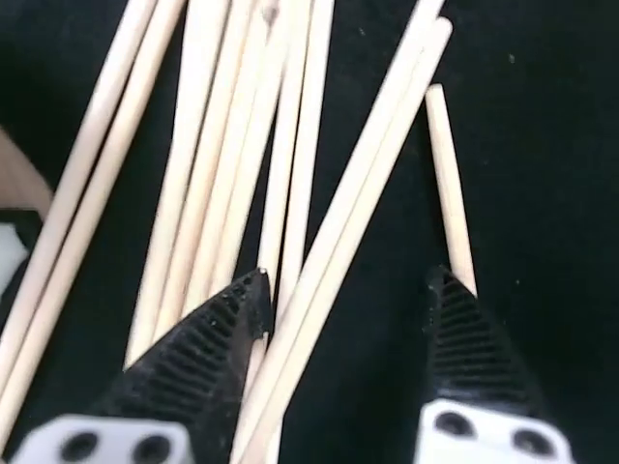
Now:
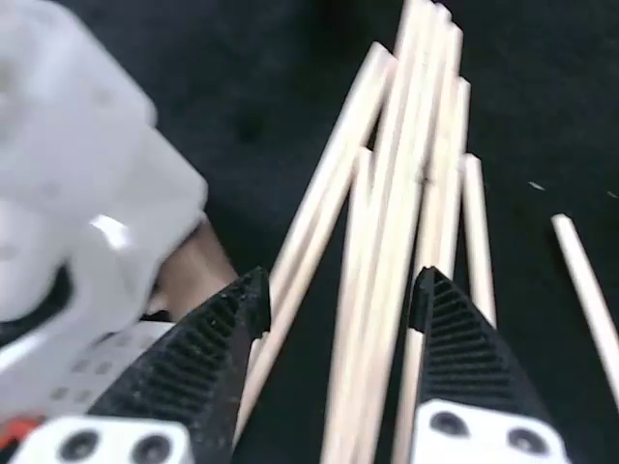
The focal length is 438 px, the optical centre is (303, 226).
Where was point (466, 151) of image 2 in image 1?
out of view
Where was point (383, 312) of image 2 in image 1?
[215, 205]
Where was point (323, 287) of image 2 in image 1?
[141, 171]
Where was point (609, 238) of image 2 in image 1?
[487, 120]
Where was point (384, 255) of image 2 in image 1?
[219, 132]
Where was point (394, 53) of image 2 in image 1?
out of view
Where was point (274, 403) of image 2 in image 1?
[84, 310]
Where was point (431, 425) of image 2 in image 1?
on the gripper
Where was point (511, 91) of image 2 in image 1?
out of view
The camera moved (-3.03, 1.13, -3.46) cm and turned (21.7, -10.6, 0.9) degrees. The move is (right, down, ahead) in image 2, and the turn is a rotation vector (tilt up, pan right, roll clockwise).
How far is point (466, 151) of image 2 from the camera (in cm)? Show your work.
In image 1: out of view, so can't triangulate
Estimated depth ≈ 17.1 cm
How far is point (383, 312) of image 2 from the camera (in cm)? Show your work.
In image 1: (215, 205)
Lens distortion: small
Corrected for the turn = (215, 205) rotated by (-21.7, 10.6, -0.9) degrees = (297, 376)
Disparity in x = 297 - 383 = -86 px
Pixels from centre = 297 - 303 = -6 px
Depth = (focal length × move right - pixels from centre × move ahead) / disparity = (438 × (-3.03) - (-6) × (-3.46)) / (-86) = (-1327.14 - 20.76) / (-86) = -1347.9 / (-86) = 15.7 cm
